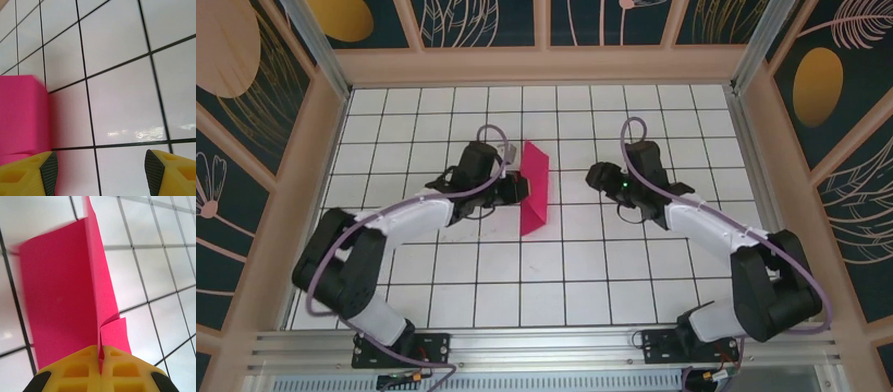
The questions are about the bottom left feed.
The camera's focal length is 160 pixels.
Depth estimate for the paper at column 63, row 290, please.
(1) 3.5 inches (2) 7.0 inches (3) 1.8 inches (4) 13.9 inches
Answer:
2
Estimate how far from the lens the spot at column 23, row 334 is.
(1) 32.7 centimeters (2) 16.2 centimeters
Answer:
2
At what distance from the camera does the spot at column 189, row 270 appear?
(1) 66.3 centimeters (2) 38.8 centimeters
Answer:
2
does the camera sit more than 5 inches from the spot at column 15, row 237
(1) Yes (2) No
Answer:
1
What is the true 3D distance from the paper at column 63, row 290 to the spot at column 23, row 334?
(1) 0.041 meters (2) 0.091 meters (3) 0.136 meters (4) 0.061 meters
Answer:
4
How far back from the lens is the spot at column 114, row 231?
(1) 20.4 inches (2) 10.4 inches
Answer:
2
